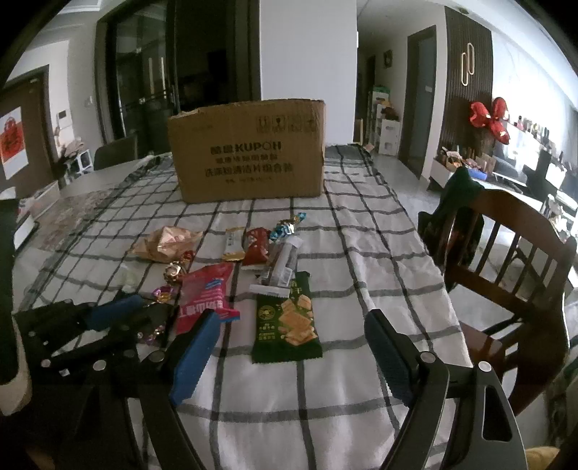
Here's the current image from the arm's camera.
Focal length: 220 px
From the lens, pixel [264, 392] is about 0.132 m away.
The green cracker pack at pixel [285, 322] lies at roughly 0.168 m from the camera.
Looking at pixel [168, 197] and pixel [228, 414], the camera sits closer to pixel [228, 414].
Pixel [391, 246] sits 0.248 m from the camera.
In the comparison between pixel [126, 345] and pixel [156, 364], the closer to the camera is pixel [156, 364].
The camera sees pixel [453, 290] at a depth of 1.079 m.
